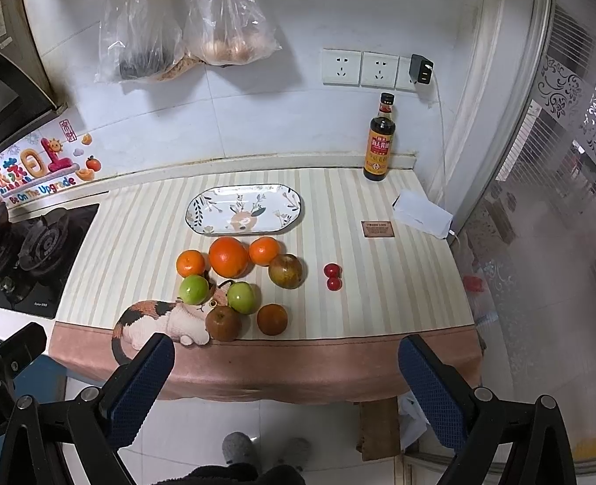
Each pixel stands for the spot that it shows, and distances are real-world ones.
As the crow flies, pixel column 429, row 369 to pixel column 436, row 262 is 55.3 centimetres.
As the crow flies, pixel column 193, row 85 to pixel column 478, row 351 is 86.7 centimetres.
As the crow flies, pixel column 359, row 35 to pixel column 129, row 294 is 77.5 centimetres.
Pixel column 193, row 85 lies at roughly 53.9 centimetres from the camera.
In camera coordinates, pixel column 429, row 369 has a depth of 8.2 centimetres.
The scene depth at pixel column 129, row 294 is 52.0 centimetres.
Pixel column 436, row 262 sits 56.5 centimetres from the camera.
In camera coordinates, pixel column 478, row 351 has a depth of 43.9 centimetres.
